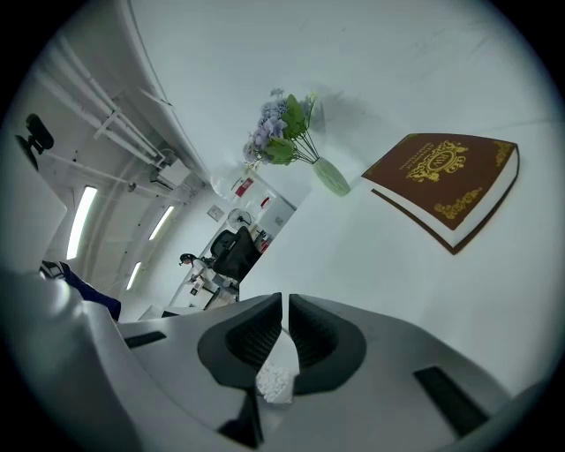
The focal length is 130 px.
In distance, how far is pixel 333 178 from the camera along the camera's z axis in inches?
13.63

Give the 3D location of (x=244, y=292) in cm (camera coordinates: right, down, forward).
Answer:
(-15.9, 26.5, 49.7)

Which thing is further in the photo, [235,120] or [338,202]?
[235,120]

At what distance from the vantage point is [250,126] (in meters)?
0.556

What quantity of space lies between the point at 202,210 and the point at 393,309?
6.065m

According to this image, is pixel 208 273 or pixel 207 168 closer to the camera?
pixel 207 168

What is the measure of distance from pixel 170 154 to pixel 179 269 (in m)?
3.960

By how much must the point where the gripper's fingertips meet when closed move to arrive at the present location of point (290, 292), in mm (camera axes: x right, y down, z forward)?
(21, 95, 176)

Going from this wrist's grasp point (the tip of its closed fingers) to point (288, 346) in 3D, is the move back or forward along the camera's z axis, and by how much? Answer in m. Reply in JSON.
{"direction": "forward", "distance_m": 0.074}

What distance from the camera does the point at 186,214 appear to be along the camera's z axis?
468.5 cm

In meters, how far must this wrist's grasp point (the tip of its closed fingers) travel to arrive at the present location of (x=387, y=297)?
0.136

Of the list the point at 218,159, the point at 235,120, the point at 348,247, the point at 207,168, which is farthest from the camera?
the point at 207,168

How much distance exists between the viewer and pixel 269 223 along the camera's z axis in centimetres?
111.1

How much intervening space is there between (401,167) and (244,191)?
1.068 metres

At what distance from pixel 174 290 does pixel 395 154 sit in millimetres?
6293

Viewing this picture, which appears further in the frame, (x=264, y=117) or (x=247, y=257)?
(x=247, y=257)

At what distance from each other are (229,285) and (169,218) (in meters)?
4.496

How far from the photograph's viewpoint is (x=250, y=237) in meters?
1.438

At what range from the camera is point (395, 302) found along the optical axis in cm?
11.4

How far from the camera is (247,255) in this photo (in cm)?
144.1

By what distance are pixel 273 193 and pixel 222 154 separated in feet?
2.150

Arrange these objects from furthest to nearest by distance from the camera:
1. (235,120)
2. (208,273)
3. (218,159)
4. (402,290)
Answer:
(208,273), (218,159), (235,120), (402,290)

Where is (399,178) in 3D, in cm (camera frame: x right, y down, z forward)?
(17.7, -7.5, 16.2)

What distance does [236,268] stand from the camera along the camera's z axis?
4.350ft

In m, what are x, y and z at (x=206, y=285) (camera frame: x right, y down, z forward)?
(-2.557, 1.913, 3.800)

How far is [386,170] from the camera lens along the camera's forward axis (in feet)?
0.656

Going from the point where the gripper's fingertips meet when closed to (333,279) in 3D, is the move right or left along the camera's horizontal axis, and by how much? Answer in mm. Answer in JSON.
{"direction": "right", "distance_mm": 92}
